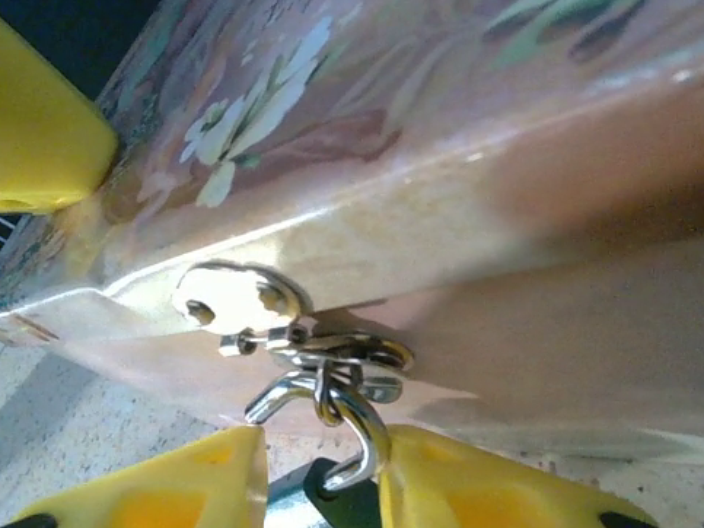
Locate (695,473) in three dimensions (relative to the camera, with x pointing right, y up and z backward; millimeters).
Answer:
(56, -34, -98)

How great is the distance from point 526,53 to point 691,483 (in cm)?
8.2

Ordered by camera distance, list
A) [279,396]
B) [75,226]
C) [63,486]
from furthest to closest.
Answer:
[63,486], [75,226], [279,396]

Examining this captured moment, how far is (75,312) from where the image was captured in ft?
0.334

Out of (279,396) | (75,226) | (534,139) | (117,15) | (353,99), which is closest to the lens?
(534,139)

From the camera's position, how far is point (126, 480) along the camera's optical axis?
72 mm

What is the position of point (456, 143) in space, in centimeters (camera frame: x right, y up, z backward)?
(0.9, 1.0, -4.9)

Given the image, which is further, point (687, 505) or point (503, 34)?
point (687, 505)

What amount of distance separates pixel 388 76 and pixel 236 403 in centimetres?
10.8

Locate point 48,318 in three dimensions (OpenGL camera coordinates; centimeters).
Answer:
(-6.1, -1.1, -11.1)

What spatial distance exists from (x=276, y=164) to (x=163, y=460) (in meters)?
0.043

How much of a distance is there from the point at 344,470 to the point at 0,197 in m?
0.094

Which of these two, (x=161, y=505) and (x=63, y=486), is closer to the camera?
(x=161, y=505)

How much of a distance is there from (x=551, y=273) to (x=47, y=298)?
0.290ft

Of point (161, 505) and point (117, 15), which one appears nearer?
point (161, 505)

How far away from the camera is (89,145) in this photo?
0.395ft

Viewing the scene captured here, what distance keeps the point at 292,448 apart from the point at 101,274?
0.093 meters

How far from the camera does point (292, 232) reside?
6.6cm

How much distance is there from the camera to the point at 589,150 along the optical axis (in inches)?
1.78

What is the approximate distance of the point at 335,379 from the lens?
8.6cm

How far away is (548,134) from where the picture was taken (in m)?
0.045

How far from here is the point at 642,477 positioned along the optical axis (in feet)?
0.337

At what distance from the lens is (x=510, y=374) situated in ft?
0.283
